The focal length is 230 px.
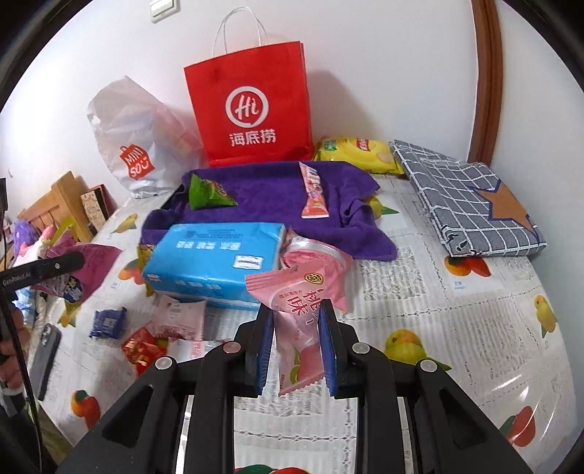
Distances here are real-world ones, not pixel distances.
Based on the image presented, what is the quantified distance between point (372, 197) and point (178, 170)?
40.5cm

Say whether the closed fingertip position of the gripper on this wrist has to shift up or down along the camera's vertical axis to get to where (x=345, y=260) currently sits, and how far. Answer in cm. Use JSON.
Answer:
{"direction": "up", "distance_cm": 2.4}

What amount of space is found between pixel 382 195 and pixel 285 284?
0.308m

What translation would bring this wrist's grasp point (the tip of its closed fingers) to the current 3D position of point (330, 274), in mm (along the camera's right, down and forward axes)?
(30, -12, 76)

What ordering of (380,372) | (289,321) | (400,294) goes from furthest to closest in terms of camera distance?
(400,294)
(289,321)
(380,372)

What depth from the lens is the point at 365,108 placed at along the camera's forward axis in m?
0.436

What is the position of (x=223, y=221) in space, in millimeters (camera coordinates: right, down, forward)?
(-117, -43, 345)

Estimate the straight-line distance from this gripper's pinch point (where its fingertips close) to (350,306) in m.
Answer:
0.113

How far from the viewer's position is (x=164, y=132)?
1.209 ft

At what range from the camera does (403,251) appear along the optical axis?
0.268 meters

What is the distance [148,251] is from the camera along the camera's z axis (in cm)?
23.7

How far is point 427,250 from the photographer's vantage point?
0.867ft

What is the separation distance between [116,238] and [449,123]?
32.78 inches

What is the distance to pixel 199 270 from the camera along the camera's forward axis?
0.202 meters

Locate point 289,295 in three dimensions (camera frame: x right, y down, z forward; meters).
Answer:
(-0.003, 0.024, 0.113)

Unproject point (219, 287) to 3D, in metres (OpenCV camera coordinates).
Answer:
(-0.071, 0.037, 0.198)

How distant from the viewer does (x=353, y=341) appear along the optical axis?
3.22 inches

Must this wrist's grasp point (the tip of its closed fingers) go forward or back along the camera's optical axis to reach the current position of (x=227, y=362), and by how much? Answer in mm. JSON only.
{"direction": "back", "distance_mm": 62}

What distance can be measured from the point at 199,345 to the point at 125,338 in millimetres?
127

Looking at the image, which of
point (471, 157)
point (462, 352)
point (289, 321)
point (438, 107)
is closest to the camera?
point (289, 321)

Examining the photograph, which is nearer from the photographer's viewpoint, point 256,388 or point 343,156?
point 256,388

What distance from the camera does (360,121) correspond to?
1.507 feet

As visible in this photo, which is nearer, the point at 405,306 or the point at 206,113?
the point at 405,306

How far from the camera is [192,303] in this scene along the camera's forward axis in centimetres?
21.5

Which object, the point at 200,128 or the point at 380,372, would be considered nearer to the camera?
the point at 380,372

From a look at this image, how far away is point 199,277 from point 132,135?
382 millimetres

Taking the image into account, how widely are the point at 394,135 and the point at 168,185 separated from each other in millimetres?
558
